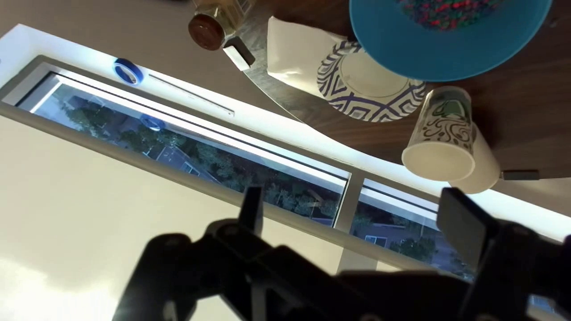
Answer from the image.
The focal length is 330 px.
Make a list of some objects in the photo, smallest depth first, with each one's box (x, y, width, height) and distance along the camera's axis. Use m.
1. blue bowl: [350, 0, 202, 82], 0.389 m
2. jar with brown lid: [188, 0, 68, 50], 0.390 m
3. paper cup: [402, 86, 73, 95], 0.427 m
4. white napkin: [267, 16, 79, 82], 0.493 m
5. patterned paper plate: [317, 41, 109, 81], 0.505 m
6. paper cup: [450, 123, 51, 71], 0.533 m
7. blue tape roll: [113, 58, 31, 28], 1.075 m

